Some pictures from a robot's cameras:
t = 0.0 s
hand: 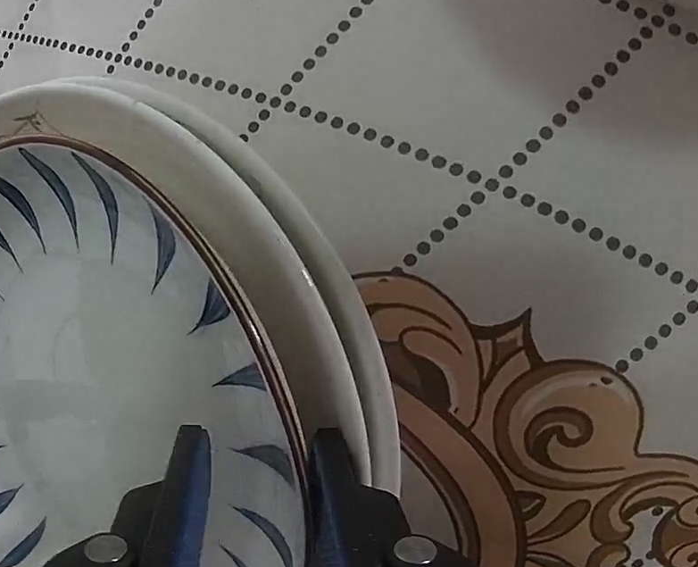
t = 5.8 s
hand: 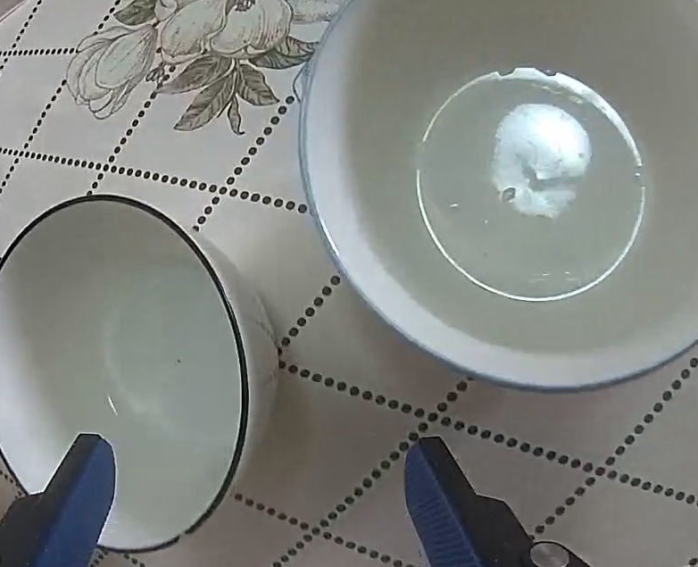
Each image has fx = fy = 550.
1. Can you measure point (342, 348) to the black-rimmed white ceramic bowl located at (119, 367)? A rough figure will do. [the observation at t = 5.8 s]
About 0.10 m
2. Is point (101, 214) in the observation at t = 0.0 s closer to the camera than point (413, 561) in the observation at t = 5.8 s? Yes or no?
Yes
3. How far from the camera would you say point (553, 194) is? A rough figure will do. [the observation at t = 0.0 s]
About 0.12 m
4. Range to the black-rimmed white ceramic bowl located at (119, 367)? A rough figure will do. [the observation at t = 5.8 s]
About 0.21 m
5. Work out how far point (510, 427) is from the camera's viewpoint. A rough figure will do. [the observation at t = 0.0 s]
About 0.14 m
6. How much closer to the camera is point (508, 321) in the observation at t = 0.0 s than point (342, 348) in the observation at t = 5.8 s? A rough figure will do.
0.05 m
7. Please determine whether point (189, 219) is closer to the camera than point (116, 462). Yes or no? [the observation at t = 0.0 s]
Yes
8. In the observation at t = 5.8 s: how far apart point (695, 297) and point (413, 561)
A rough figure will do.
About 0.13 m
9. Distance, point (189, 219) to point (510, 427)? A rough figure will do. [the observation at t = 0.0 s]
About 0.09 m
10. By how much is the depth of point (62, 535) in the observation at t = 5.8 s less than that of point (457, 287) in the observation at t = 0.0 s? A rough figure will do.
0.06 m
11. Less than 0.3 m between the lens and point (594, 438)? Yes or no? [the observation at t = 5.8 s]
Yes
